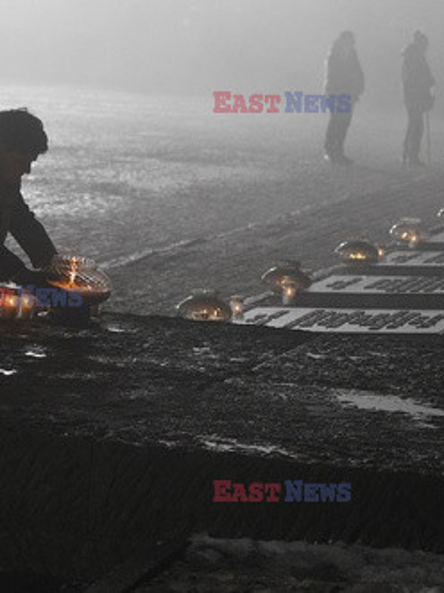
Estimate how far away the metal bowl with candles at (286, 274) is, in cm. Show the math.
Edge pixels: (261, 278), (310, 275)
True size ~ 32.0 cm
Size in pixels = sqrt((310 - 261)**2 + (278 - 275)**2) = 49 px
Focal length ~ 2660 px
Depth = focal length * true size / size in pixels = 2660 * 32.0 / 49 = 1737.1 cm
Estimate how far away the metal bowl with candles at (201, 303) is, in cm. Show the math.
Edge pixels: (176, 307), (232, 308)
True size ~ 31.2 cm
Size in pixels = sqrt((232 - 176)**2 + (308 - 307)**2) = 56 px
Depth = focal length * true size / size in pixels = 2660 * 31.2 / 56 = 1482.0 cm
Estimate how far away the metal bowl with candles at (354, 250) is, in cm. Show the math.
Edge pixels: (334, 252), (381, 252)
True size ~ 35.5 cm
Size in pixels = 381 - 334 = 47 px
Depth = focal length * true size / size in pixels = 2660 * 35.5 / 47 = 2009.1 cm
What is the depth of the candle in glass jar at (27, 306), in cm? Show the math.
Edge pixels: (26, 290), (25, 319)
True size ~ 11.9 cm
Size in pixels = sqrt((26 - 25)**2 + (319 - 290)**2) = 29 px
Depth = focal length * true size / size in pixels = 2660 * 11.9 / 29 = 1091.5 cm
